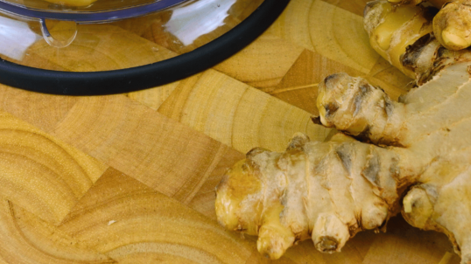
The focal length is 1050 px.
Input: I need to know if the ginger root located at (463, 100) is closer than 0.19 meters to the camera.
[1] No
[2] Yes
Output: [1] No
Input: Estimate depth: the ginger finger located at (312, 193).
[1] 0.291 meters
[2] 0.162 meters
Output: [1] 0.291 meters
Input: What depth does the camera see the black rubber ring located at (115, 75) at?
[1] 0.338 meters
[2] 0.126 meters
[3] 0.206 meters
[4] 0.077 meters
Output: [1] 0.338 meters
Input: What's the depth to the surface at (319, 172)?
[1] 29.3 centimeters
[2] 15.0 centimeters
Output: [1] 29.3 centimeters
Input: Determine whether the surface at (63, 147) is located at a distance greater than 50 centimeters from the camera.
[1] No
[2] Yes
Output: [1] No
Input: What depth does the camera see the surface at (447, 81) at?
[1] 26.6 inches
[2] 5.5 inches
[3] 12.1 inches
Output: [3] 12.1 inches
